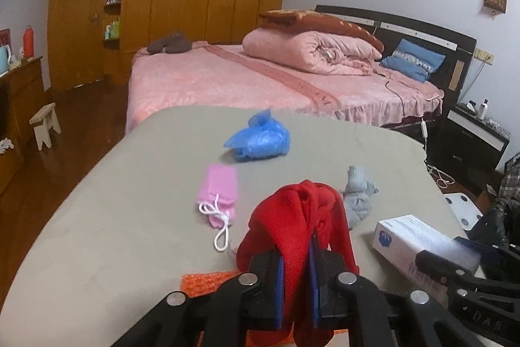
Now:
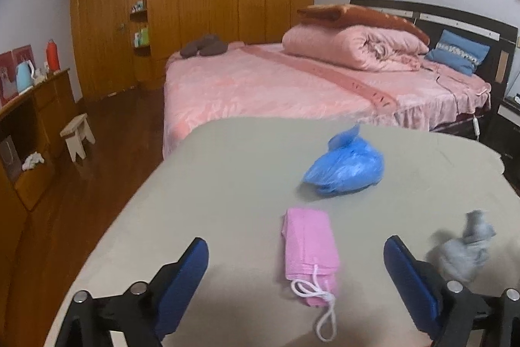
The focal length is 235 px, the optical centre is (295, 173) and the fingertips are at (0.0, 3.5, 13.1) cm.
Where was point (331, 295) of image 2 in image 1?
[225, 216]
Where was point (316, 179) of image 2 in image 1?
[232, 146]
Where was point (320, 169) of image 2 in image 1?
[236, 138]
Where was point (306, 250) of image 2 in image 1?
[213, 186]
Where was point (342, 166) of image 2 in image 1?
[252, 137]
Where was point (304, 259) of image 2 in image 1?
[210, 191]
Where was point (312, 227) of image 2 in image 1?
[222, 174]
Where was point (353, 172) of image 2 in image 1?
[261, 142]
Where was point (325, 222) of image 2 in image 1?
[233, 173]
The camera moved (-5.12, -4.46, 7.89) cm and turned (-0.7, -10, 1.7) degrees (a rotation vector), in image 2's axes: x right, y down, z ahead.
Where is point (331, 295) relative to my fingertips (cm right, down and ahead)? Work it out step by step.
Match in image 1: (225, 216)
Lens distortion: too large to triangulate
Depth ≈ 14.9 cm
Right of the camera ≈ 2.5 cm
Down from the camera ≈ 8.7 cm
Offset = (right, down, depth) − fingertips = (2.5, 8.7, 14.9) − (0.0, 3.5, 13.1) = (2.5, 5.2, 1.8) cm
Is that point where the fingertips would close? no
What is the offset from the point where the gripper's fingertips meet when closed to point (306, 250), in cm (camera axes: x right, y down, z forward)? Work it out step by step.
Match in image 1: (213, 186)
Lens distortion: small
Corrected for the turn = (213, 186) rotated by (0.7, 10, -1.7) degrees = (257, 184)
Disparity in y = 184 − 250 = -66 px
Pixels from centre = 184 − 173 = 11 px
Depth = (focal length × move down − pixels from centre × move ahead) / disparity = (235 × (-4.46) − 11 × 7.89) / (-66) = (-1048.1 − 86.79) / (-66) = -1134.89 / (-66) = 17.2 cm
Right of the camera ≈ 0.8 cm
Down from the camera ≈ 5.9 cm
Offset = (right, down, depth) − fingertips = (0.8, 5.9, 17.2) − (0.0, 3.5, 13.1) = (0.8, 2.4, 4.1) cm
Is that point where the fingertips would close? no
